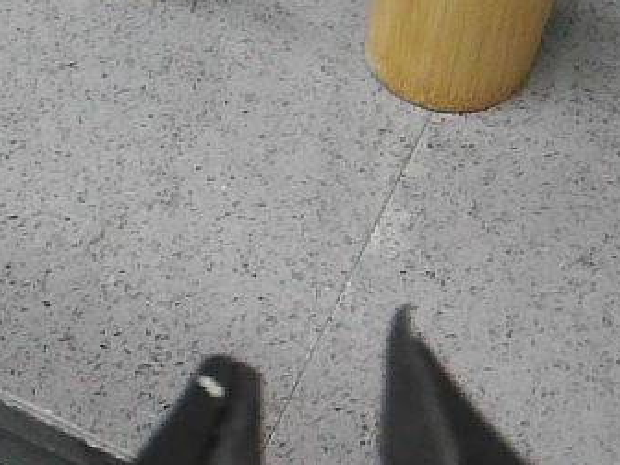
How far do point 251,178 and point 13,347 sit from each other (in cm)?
11.8

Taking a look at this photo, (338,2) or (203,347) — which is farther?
(338,2)

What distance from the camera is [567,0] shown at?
1.507 ft

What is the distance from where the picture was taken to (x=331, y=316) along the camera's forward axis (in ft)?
1.17

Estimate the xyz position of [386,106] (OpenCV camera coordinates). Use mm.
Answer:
(35, -58, 416)

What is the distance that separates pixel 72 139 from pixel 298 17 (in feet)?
0.42

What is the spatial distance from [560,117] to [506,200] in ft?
0.18

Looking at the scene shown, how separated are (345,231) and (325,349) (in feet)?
0.18

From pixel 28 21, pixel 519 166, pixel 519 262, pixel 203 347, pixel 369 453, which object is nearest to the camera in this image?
pixel 369 453

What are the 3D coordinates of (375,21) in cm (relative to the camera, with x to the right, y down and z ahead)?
(3.0, -9.5, 40.4)

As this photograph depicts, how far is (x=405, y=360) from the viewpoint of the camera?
4.33 inches

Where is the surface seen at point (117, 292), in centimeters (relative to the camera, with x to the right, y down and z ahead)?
(-7.6, 2.3, 36.0)

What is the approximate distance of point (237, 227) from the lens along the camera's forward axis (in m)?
0.38

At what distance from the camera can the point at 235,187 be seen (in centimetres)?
39.0

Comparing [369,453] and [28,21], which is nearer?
[369,453]

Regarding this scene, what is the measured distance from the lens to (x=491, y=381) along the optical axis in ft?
1.13

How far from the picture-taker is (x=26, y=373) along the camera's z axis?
0.34m

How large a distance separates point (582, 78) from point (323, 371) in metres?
0.20

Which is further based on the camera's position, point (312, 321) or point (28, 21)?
point (28, 21)

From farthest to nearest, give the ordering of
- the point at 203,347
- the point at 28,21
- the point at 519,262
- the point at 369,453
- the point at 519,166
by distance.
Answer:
1. the point at 28,21
2. the point at 519,166
3. the point at 519,262
4. the point at 203,347
5. the point at 369,453

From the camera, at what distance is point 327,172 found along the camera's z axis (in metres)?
0.40

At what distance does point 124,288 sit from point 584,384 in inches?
7.03

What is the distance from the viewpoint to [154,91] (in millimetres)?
418
